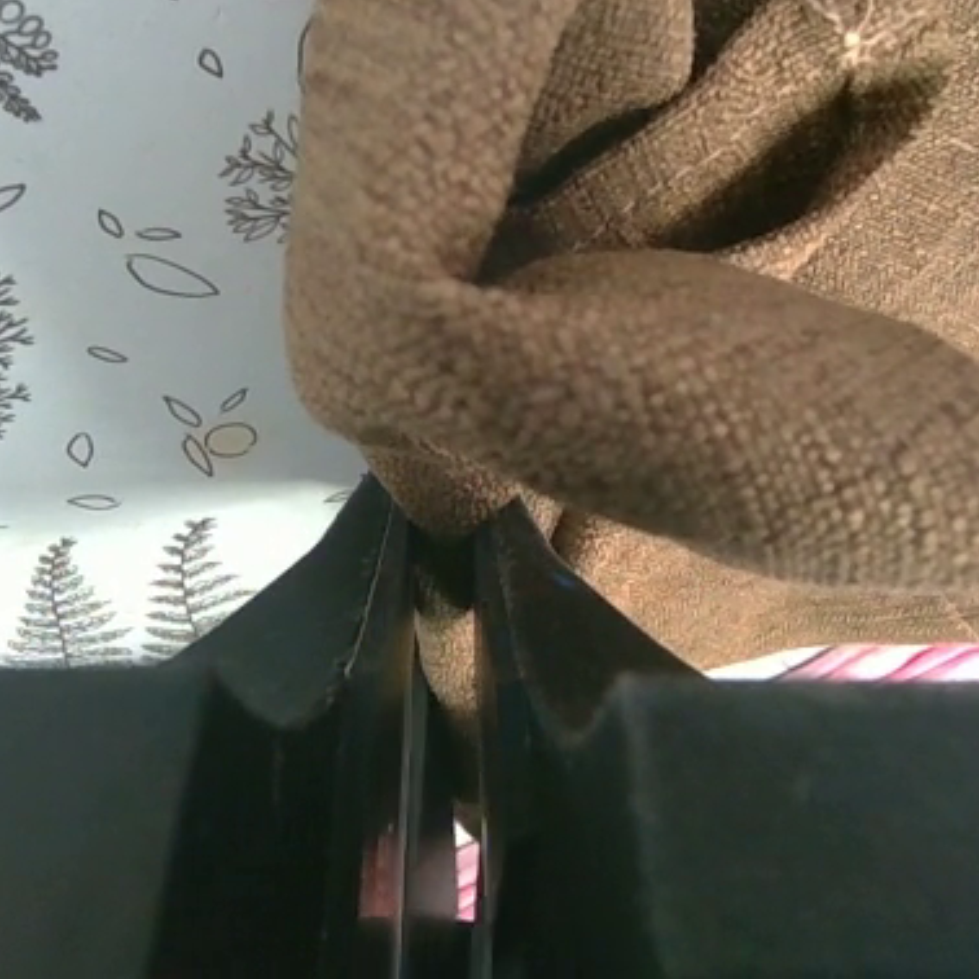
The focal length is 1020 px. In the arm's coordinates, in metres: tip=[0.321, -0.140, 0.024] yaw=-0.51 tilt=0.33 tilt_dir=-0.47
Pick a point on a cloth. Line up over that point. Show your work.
Cloth: pixel (796, 208)
Going straight down, the gripper lands at: (426, 451)
Gap right in the picture: about 0.047 m
Gap up in the picture: about 0.041 m
Picture right, in the arm's axes = (cos(yaw), sin(yaw)) = (cos(-0.51), sin(-0.51)) = (0.873, -0.488)
Picture up, in the arm's axes = (-sin(yaw), cos(yaw)) = (0.488, 0.873)
Move = gap right * picture right + gap up * picture up = 0.047 * (0.873, -0.488) + 0.041 * (0.488, 0.873) = (0.061, 0.013) m
New position = tip + move = (0.321, -0.140) + (0.061, 0.013) = (0.382, -0.127) m
Length of the move = sqrt(0.061^2 + 0.013^2) = 0.062 m
Lined up to begin with (within 0.02 m)? 0.062 >= 0.02, so no
